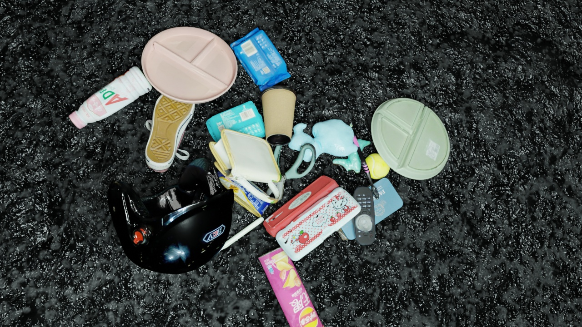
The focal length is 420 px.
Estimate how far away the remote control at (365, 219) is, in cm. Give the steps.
Edges: (362, 186), (365, 245)
True span parallel to the image plane ≈ 13.8 cm
Span in the image = √((365 - 362)² + (245 - 186)²) = 59 px
Depth = focal length × true span / span in the image = 420 × 13.8 / 59 = 98.2 cm
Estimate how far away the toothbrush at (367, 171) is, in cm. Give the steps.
Edges: (353, 136), (377, 198)
True span parallel to the image plane ≈ 16.4 cm
Span in the image = √((377 - 353)² + (198 - 136)²) = 66 px
Depth = focal length × true span / span in the image = 420 × 16.4 / 66 = 104.4 cm
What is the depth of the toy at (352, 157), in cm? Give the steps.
Edges: (359, 139), (347, 171)
True span parallel to the image plane ≈ 8.7 cm
Span in the image = √((359 - 347)² + (171 - 139)²) = 34 px
Depth = focal length × true span / span in the image = 420 × 8.7 / 34 = 107.5 cm
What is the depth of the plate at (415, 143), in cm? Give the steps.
Edges: (410, 98), (410, 178)
True span parallel to the image plane ≈ 20.5 cm
Span in the image = 178 - 98 = 80 px
Depth = focal length × true span / span in the image = 420 × 20.5 / 80 = 107.6 cm
